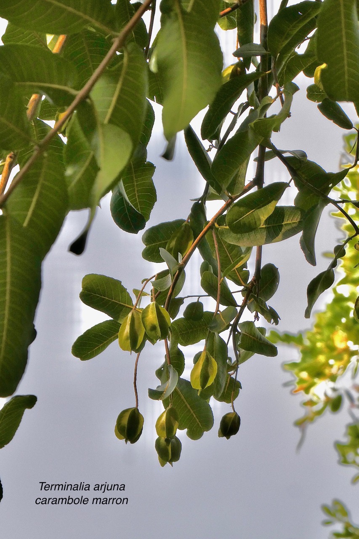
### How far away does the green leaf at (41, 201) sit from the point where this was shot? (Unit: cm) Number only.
45.7

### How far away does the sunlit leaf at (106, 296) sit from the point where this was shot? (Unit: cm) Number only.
71.8

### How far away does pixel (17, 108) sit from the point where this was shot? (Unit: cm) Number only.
44.7

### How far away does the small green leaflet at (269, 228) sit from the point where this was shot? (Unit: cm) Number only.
64.1

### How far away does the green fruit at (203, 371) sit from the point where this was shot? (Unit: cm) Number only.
65.7

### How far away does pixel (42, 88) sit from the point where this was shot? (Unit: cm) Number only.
45.3

